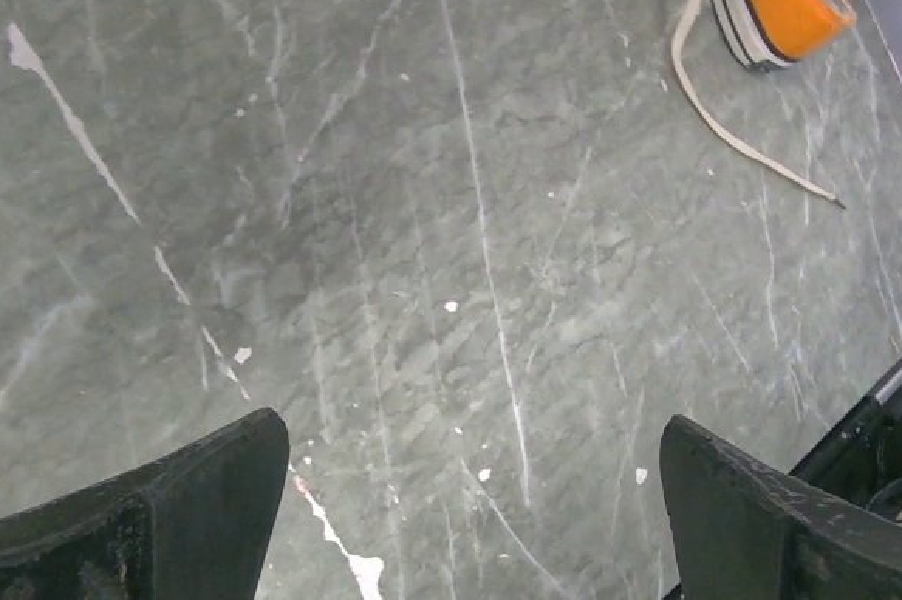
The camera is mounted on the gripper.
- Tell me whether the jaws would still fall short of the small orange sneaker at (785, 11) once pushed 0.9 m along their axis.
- No.
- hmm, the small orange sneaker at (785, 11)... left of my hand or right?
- From what I can see, right.
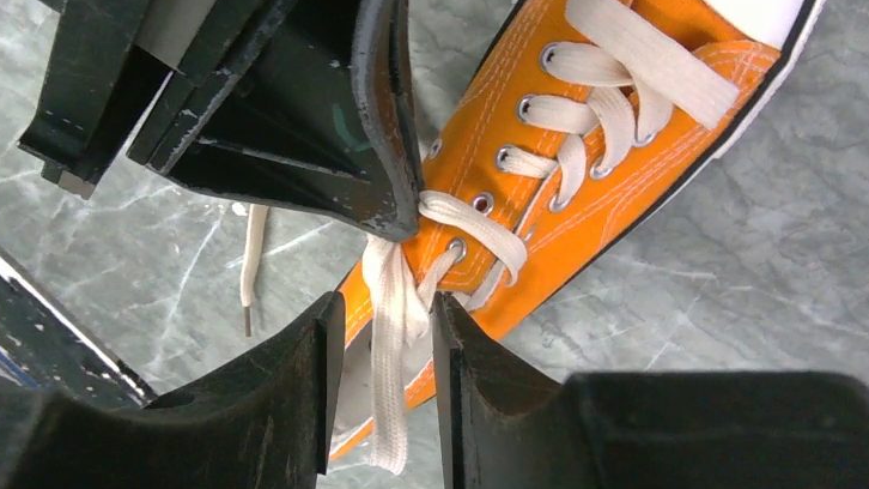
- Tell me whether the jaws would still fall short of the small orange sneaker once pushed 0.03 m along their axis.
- Yes.
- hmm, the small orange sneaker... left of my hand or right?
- From what I can see, right.
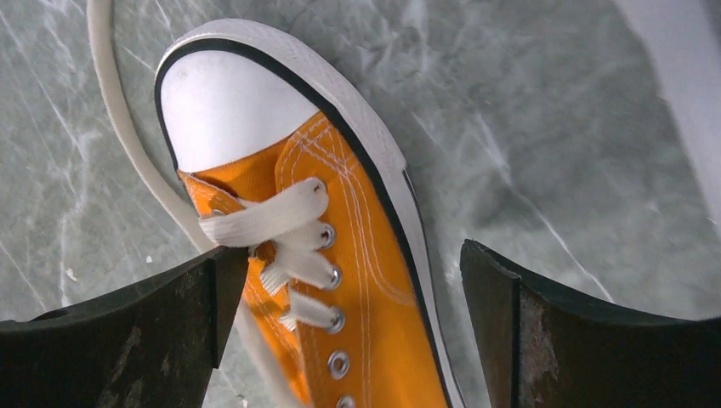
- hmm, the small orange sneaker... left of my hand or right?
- From what I can see, left.
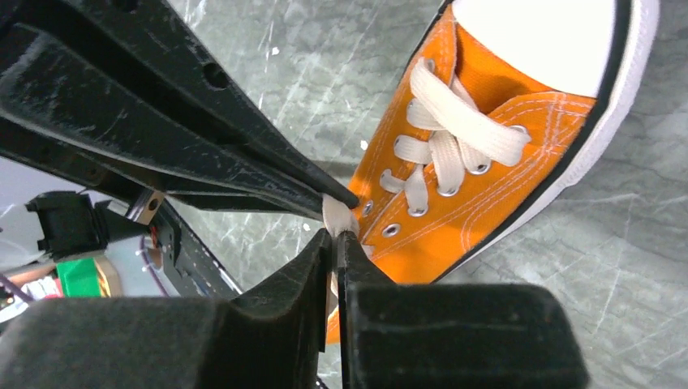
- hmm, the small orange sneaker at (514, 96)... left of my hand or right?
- From what I can see, right.
